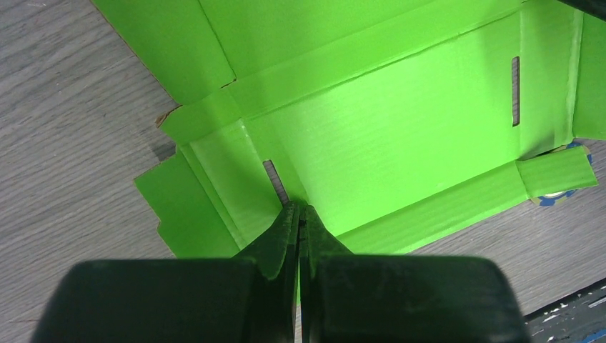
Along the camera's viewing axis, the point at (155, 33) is 10.7 cm out.
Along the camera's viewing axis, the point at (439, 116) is 14.6 cm out.
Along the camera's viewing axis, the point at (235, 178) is 13.6 cm out.
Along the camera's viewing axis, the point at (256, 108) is 12.6 cm out.
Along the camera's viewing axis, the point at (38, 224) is 12.9 cm out.
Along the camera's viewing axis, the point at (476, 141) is 15.6 cm out.
